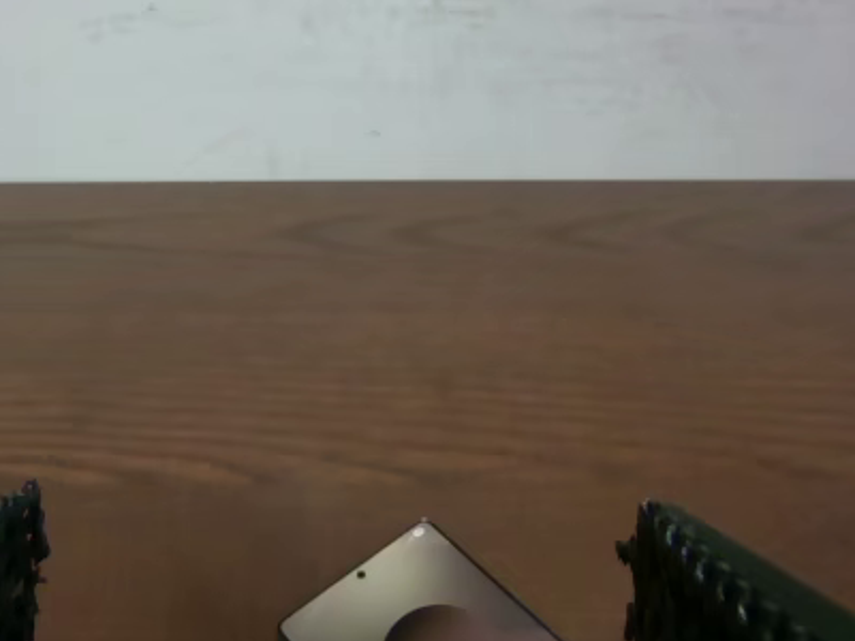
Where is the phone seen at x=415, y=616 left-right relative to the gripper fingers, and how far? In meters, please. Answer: 0.024 meters right
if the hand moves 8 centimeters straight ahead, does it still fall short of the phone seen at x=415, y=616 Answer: Yes
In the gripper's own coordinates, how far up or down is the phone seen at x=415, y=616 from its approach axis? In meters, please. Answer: 0.146 meters down
